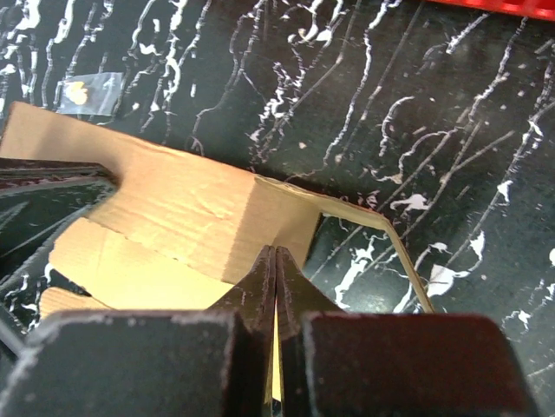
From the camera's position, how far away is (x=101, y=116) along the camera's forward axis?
0.301 metres

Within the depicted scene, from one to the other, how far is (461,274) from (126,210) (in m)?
0.188

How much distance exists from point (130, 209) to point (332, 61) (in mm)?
157

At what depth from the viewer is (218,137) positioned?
0.257 m

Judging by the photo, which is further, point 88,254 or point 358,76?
point 88,254

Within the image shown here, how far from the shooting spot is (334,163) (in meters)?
0.224

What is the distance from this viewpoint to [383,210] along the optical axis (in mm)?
213

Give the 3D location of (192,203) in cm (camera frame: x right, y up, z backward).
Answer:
(-4.0, 0.4, -15.4)

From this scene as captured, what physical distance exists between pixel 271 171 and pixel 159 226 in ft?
0.335

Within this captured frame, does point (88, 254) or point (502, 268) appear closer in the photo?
point (502, 268)

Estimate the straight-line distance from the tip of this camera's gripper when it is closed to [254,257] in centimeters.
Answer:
1.0

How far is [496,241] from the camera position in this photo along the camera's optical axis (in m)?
0.190

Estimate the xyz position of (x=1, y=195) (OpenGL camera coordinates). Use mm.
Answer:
(-116, 7, -139)

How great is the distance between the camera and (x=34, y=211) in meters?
0.155

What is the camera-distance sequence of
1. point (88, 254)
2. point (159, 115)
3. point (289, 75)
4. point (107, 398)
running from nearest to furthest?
point (107, 398) < point (289, 75) < point (159, 115) < point (88, 254)

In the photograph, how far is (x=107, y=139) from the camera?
0.177 metres

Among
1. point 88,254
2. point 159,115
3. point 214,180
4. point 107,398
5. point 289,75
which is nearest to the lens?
point 107,398

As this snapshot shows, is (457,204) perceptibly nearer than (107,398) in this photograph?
No

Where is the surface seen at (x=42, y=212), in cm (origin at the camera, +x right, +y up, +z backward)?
(-11.2, 0.0, -15.8)

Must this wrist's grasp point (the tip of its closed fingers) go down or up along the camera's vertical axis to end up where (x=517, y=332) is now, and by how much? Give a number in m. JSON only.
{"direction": "down", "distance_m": 0.047}

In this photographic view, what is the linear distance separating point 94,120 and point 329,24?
22.1 centimetres

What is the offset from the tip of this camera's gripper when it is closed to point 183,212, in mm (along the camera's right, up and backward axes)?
(-43, 19, -6)

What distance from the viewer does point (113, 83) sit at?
0.295m

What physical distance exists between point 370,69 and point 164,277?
214 millimetres

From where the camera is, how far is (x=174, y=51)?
0.889 ft

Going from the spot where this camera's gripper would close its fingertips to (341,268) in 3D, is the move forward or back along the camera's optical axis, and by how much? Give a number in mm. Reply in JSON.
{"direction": "forward", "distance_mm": 74}

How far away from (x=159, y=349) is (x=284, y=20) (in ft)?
0.825
